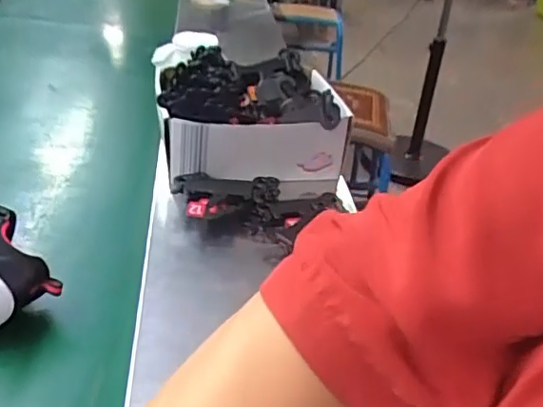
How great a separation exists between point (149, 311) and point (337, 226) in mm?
299

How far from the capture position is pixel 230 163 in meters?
0.720

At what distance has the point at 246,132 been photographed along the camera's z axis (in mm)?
674

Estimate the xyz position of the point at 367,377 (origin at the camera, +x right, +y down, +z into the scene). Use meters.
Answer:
(0.039, 0.071, 0.233)

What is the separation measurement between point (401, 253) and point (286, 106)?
0.505m

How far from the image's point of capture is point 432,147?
266.5cm

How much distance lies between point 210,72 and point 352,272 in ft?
1.592

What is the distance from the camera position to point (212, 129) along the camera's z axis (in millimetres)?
678

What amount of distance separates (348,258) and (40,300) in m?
0.394

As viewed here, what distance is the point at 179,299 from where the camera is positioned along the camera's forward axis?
1.730 ft

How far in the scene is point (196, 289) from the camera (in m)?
0.542

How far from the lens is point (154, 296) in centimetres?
52.3

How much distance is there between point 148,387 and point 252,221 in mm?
241

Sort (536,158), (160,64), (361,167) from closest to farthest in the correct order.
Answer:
(536,158), (160,64), (361,167)

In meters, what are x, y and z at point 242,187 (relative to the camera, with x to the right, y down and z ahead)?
(-0.034, -0.018, 0.660)

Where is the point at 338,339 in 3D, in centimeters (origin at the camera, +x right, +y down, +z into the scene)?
(2.7, 5.5, 23.2)

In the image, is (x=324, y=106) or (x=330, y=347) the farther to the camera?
(x=324, y=106)

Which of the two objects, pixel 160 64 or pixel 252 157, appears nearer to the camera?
pixel 252 157

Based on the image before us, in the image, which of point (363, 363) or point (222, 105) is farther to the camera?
point (222, 105)

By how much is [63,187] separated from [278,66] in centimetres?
33.1

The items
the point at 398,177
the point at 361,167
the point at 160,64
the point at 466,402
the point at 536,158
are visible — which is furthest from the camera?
the point at 398,177

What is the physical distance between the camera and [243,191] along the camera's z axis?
652 mm

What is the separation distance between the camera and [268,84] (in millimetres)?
701
